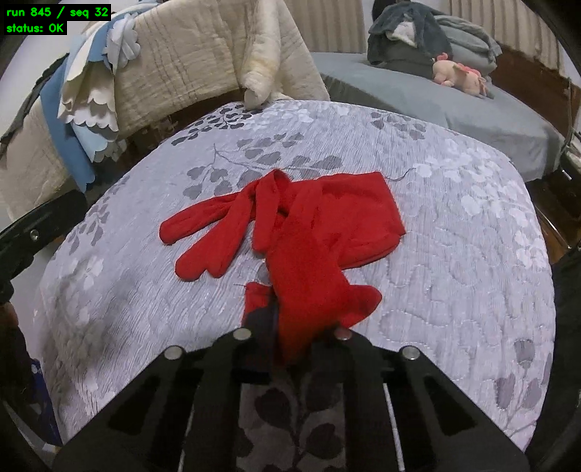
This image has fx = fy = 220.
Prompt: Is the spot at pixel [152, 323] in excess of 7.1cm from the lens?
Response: Yes

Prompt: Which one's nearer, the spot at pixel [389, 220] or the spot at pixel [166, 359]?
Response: spot at pixel [166, 359]

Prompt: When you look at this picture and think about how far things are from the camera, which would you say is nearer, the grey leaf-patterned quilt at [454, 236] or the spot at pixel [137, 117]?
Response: grey leaf-patterned quilt at [454, 236]

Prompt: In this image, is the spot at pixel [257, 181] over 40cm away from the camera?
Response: No

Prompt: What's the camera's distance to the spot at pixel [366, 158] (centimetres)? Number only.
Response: 21.3

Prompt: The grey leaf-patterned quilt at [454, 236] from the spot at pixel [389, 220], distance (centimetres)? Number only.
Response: 5.7

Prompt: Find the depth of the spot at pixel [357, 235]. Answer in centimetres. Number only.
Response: 14.4

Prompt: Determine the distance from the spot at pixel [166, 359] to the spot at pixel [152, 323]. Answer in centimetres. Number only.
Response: 8.7

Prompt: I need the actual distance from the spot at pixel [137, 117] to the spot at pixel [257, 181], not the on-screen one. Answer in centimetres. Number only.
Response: 42.4

